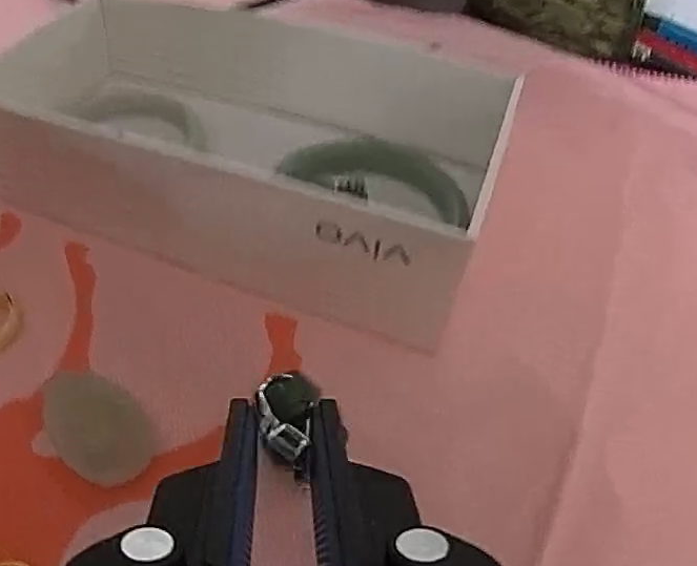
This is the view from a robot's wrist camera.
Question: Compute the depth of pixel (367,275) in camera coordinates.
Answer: about 17.6 cm

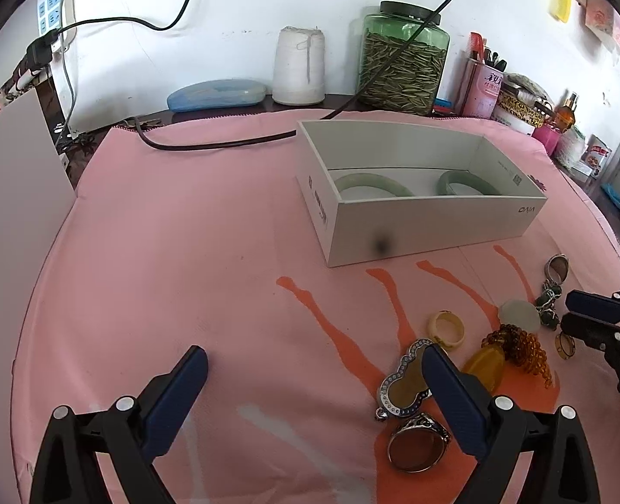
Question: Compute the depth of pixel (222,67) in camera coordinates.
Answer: about 32.3 cm

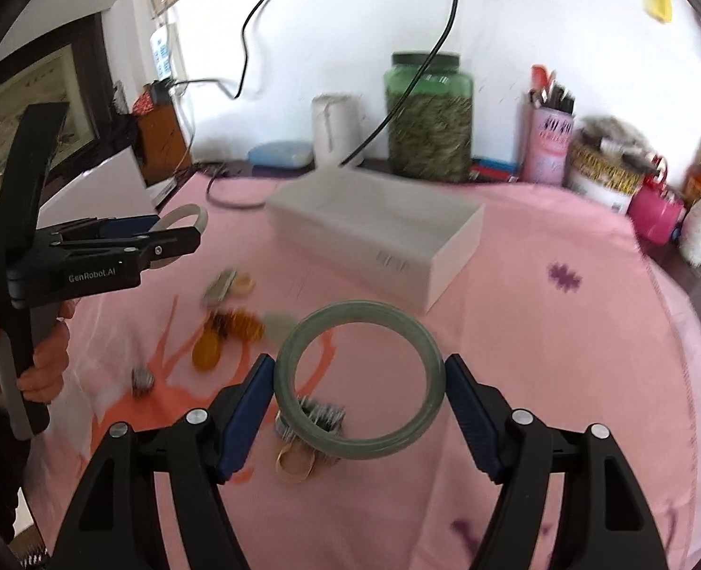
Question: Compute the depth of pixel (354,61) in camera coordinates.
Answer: about 33.9 cm

